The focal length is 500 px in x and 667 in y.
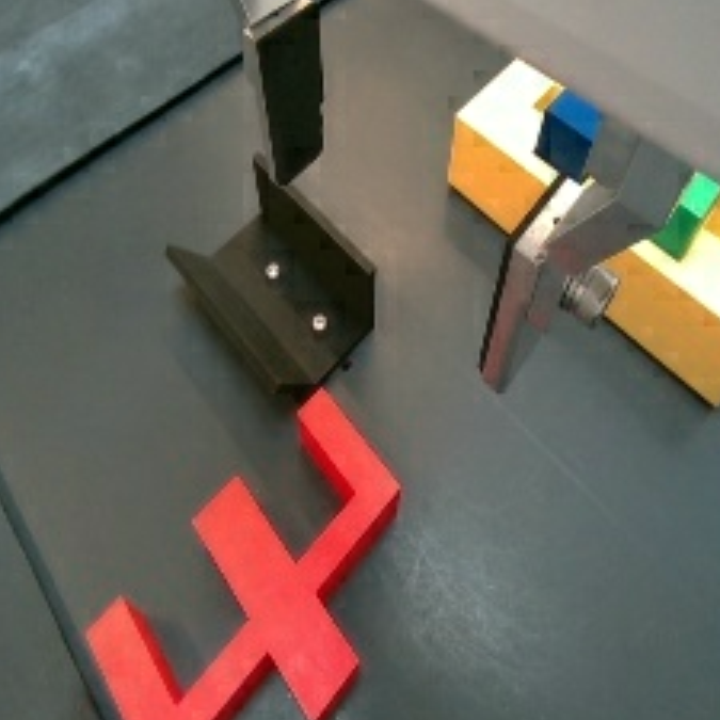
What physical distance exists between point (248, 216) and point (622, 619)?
335mm

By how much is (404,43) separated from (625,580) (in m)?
0.42

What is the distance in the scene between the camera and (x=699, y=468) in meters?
0.31

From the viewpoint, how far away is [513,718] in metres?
0.26

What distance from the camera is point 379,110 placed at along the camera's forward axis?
46.2 centimetres

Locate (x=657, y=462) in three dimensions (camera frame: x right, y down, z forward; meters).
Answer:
(0.190, 0.049, 0.316)

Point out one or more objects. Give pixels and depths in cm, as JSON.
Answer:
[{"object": "fixture", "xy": [283, 289], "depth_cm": 36.5}, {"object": "board", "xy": [686, 305], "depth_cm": 30.8}]

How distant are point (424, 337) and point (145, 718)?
0.23m

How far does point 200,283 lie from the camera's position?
1.087ft

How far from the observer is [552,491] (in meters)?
0.31

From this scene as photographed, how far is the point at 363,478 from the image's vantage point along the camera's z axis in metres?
0.28

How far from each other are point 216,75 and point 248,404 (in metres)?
0.28

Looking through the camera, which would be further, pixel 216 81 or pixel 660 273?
pixel 216 81

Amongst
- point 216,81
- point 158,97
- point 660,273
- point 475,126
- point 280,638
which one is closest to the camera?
point 280,638

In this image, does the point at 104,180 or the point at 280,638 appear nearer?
the point at 280,638

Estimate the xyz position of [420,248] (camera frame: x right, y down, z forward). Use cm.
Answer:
(4.8, -6.6, 39.1)

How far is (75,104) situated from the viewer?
0.42 metres

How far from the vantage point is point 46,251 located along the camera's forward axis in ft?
1.28
